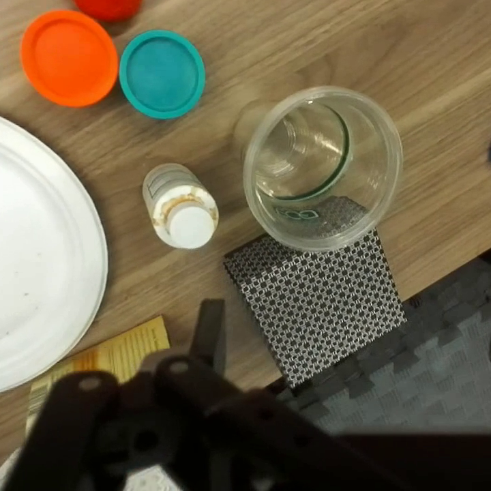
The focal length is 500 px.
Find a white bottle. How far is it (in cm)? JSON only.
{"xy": [181, 205], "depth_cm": 29.7}
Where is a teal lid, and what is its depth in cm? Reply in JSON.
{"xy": [159, 63], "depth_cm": 30.0}
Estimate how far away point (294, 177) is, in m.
0.40
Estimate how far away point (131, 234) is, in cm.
38.4
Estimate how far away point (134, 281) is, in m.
0.40
